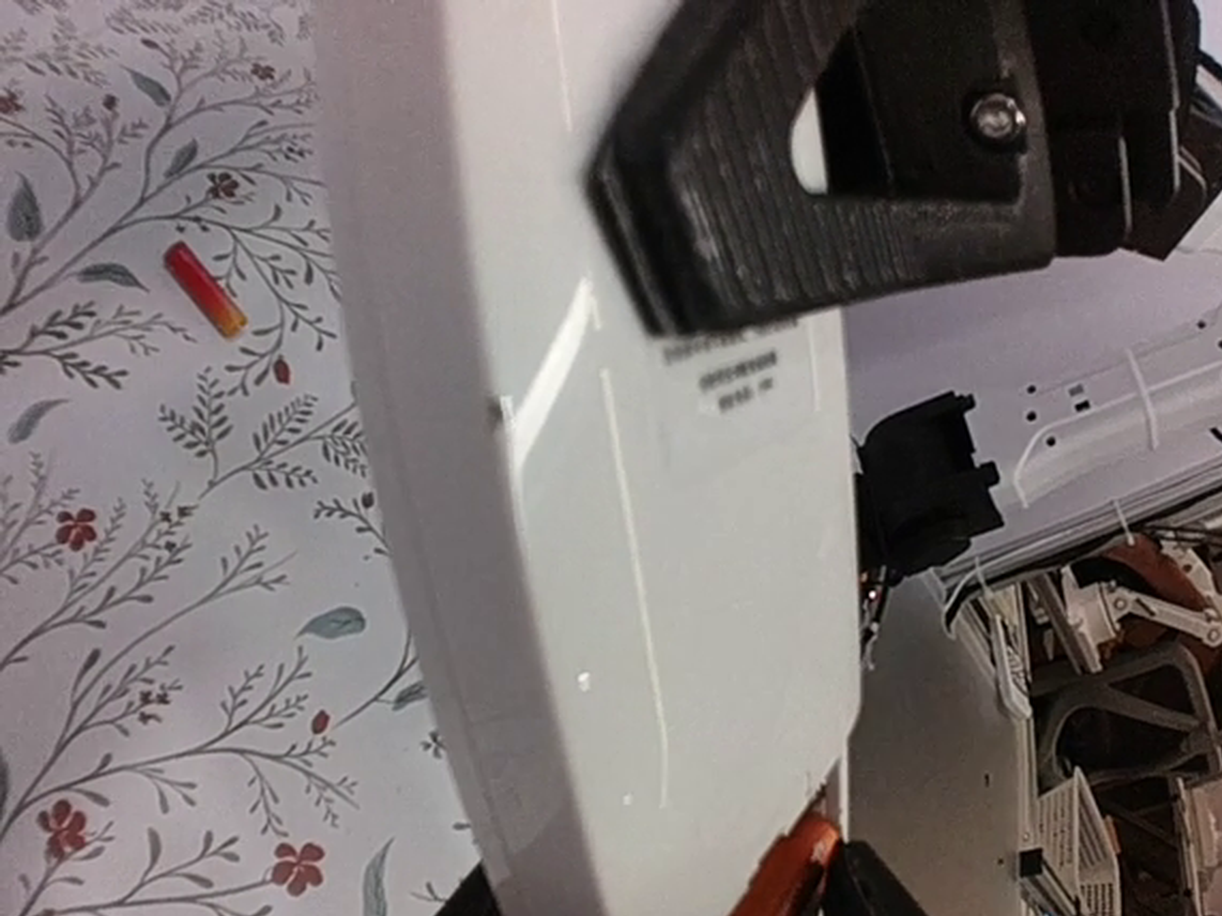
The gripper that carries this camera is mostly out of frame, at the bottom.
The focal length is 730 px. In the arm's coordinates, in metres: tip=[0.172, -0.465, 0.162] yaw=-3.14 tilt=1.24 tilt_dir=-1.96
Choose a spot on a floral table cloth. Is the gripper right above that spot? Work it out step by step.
Floral table cloth: at (236, 829)
Spot straight below the gripper: (681, 880)
Gap right in the image ~ -0.018 m
Gap up in the image ~ 0.012 m
Image right, in the arm's axes = (cos(yaw), sin(yaw)) = (cos(-3.14), sin(-3.14)) = (-1.000, -0.002)
Image up, in the arm's axes = (-sin(yaw), cos(yaw)) = (0.002, -1.000)
Move = gap right * image right + gap up * image up = -0.018 * (-1.000, -0.002) + 0.012 * (0.002, -1.000) = (0.018, -0.012) m
Goal = tip + move = (0.172, -0.465) + (0.018, -0.012) = (0.190, -0.477) m
Length of the move = sqrt(0.018**2 + (-0.012)**2) = 0.022 m
Lined up (within 0.02 m)? 0.022 >= 0.02, so no
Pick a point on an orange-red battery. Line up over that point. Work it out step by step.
Orange-red battery: at (193, 277)
Spot straight below the gripper: (681, 880)
Gap right in the image ~ -0.103 m
Gap up in the image ~ 0.184 m
Image right, in the arm's axes = (cos(yaw), sin(yaw)) = (cos(-3.14), sin(-3.14)) = (-1.000, -0.002)
Image up, in the arm's axes = (-sin(yaw), cos(yaw)) = (0.002, -1.000)
Move = gap right * image right + gap up * image up = -0.103 * (-1.000, -0.002) + 0.184 * (0.002, -1.000) = (0.103, -0.184) m
Goal = tip + move = (0.172, -0.465) + (0.103, -0.184) = (0.275, -0.649) m
Length of the move = sqrt(0.103**2 + (-0.184)**2) = 0.211 m
Lined up before moving (within 0.02 m)? 0.211 >= 0.02, so no
